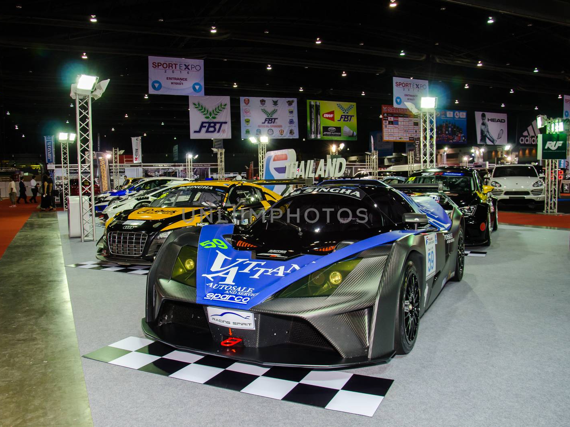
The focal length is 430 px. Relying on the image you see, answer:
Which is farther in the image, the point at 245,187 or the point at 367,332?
the point at 245,187

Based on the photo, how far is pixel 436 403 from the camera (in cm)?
233

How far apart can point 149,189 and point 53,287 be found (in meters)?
8.06

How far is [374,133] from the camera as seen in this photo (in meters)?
32.7

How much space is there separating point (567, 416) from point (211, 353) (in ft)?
6.09

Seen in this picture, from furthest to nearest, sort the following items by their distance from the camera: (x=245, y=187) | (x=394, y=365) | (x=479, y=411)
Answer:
(x=245, y=187)
(x=394, y=365)
(x=479, y=411)

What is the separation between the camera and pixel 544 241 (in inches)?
321

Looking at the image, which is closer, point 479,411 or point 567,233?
point 479,411

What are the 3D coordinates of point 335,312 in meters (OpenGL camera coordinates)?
(0.29, -0.56, -2.42)

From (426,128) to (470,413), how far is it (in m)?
11.7

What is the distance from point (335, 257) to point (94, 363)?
1799 millimetres

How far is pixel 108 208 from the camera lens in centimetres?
1125

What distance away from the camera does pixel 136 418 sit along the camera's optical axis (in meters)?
2.18

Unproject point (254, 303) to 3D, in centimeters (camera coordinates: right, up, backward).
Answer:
(-18, -53, -249)

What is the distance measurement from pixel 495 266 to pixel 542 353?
128 inches

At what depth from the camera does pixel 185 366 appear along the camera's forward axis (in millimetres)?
2807

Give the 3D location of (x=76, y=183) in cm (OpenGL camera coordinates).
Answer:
(-1059, 155, -2142)

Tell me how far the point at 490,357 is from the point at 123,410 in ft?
7.71

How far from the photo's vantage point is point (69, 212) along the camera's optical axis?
9512 millimetres

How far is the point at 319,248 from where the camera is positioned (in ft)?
9.87

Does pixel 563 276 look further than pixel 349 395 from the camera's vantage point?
Yes

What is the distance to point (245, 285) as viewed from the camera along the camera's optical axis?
266 cm

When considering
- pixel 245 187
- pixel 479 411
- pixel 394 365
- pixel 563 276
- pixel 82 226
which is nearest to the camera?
pixel 479 411
